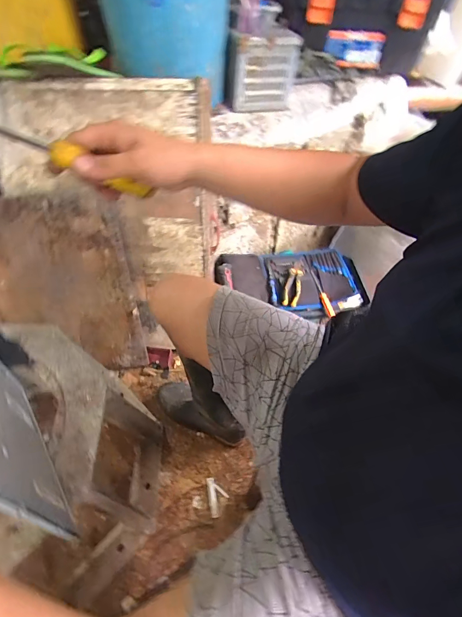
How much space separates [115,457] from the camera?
90.2 centimetres

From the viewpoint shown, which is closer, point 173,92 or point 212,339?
point 212,339

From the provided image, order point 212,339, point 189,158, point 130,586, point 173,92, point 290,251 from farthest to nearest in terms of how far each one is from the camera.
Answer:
point 290,251 > point 130,586 > point 173,92 > point 212,339 > point 189,158

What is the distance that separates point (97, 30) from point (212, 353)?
79.4cm

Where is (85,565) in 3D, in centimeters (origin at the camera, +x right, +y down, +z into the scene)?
(-29.0, 51.0, 73.9)

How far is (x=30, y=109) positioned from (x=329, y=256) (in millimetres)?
890

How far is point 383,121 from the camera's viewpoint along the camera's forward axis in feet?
4.640

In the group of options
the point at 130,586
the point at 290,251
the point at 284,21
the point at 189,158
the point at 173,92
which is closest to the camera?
the point at 189,158

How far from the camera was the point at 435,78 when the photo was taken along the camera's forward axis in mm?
1367

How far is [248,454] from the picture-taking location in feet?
2.955

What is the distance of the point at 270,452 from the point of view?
1.650ft

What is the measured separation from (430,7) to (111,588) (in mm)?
1519

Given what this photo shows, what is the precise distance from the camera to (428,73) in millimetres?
1337

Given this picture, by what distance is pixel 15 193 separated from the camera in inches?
32.29

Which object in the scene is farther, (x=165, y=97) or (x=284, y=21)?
(x=284, y=21)

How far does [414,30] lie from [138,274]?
96.9cm

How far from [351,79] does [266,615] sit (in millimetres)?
1170

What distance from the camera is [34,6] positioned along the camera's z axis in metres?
0.701

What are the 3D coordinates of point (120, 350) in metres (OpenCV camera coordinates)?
(-0.301, 0.112, 0.976)

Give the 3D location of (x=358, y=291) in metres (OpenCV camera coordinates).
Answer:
(0.394, -0.055, 1.086)

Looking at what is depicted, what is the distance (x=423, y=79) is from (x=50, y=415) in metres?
1.760

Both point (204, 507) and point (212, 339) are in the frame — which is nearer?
point (212, 339)

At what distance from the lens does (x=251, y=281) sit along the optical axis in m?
1.054
